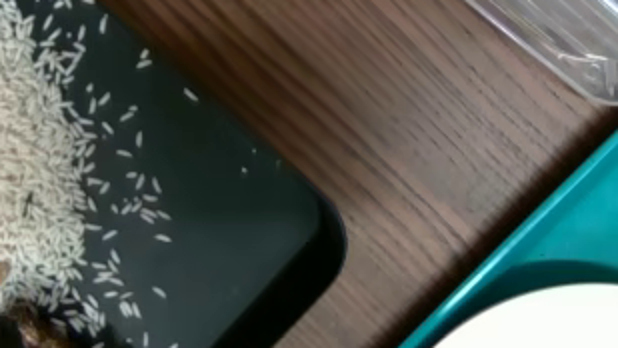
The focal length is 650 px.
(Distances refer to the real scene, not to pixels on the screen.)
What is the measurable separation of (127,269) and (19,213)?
5.2 cm

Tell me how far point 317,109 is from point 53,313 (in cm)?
14.6

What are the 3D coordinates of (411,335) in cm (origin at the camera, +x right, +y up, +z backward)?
(4.5, -7.0, -28.7)

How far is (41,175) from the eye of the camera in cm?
28.3

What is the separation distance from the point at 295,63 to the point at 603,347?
0.612 feet

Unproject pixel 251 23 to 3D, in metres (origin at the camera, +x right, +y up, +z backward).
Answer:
(-0.024, 0.064, -0.275)

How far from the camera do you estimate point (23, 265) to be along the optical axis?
29.1 cm

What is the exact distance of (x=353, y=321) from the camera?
29.8 cm

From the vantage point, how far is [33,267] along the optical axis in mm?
291

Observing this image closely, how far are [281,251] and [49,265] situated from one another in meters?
0.101

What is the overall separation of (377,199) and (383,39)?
0.070m

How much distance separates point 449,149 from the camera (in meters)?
0.282

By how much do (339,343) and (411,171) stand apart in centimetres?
8.5

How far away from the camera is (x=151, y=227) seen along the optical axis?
0.947ft

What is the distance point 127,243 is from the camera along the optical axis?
0.290 meters

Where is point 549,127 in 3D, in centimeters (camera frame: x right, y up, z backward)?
(10.5, 2.1, -27.9)

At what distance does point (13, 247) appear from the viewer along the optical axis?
28.9 cm

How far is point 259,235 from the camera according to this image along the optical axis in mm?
290
